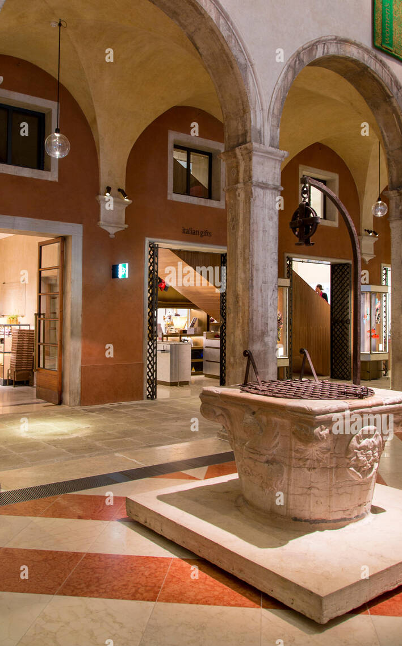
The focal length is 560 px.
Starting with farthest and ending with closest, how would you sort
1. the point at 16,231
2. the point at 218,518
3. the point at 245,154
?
the point at 16,231 > the point at 245,154 > the point at 218,518

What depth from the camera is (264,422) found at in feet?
10.7

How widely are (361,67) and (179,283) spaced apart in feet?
20.1

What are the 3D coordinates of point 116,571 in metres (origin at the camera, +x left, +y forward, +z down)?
(0.45, 3.01, 1.33)

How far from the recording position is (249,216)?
5.81 metres

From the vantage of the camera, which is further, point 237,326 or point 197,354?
point 197,354

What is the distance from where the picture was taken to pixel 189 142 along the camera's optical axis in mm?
10147

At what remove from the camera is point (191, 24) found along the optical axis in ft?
18.5

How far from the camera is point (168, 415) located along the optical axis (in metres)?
8.05

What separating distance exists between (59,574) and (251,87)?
16.2 feet

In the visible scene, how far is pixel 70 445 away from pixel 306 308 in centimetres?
863

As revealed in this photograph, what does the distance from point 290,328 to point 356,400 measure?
30.0 ft

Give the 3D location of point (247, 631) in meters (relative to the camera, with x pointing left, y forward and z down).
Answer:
(-0.20, 2.46, 1.33)

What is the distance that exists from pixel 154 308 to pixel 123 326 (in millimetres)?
743

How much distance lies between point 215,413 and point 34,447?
2981 millimetres

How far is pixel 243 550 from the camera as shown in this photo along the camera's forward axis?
2.97 meters

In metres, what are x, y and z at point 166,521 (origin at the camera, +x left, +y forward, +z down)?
(0.21, 3.44, 1.21)

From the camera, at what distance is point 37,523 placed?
3697mm

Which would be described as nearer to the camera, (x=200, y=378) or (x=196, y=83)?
(x=196, y=83)

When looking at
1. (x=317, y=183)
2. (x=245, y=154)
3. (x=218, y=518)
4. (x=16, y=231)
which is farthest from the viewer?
(x=16, y=231)

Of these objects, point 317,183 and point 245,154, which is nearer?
point 317,183

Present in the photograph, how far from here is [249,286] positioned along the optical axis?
582 cm

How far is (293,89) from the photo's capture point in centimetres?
942
